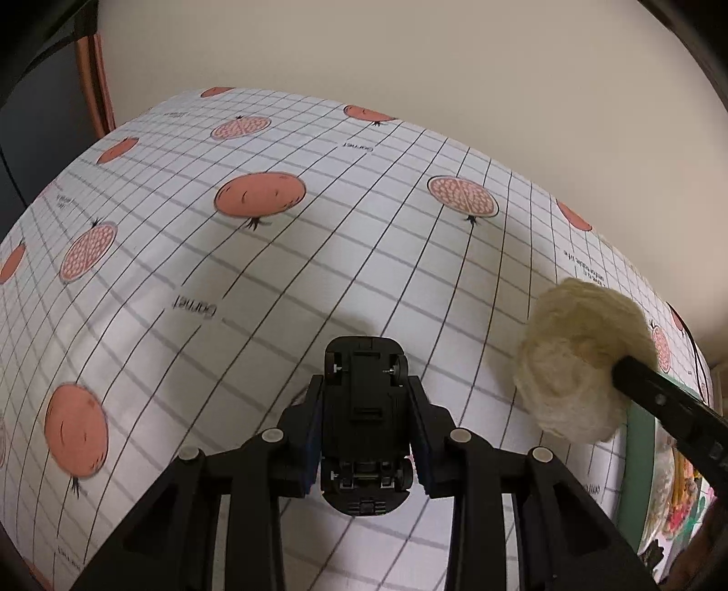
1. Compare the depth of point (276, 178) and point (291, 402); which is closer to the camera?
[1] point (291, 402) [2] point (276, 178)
1
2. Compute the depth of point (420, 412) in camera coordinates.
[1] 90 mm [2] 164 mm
1
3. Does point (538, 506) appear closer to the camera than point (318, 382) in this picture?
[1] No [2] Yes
2
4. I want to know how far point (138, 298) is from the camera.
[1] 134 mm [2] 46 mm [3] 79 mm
1
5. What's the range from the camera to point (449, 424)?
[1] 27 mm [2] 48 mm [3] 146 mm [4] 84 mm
4
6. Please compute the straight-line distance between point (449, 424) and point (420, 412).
11 mm
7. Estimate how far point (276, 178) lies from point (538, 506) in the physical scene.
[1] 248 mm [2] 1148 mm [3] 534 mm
1
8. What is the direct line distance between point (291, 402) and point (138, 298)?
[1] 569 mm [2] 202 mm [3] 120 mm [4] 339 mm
3
